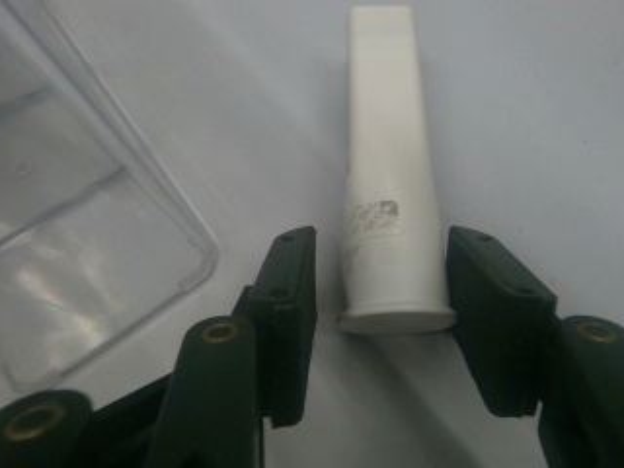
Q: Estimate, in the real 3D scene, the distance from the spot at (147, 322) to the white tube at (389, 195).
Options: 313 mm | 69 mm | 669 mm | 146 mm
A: 69 mm
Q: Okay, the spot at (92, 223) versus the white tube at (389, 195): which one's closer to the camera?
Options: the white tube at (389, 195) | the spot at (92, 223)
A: the white tube at (389, 195)
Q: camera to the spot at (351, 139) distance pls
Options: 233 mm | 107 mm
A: 107 mm
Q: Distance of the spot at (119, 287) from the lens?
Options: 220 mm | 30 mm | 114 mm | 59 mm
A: 114 mm
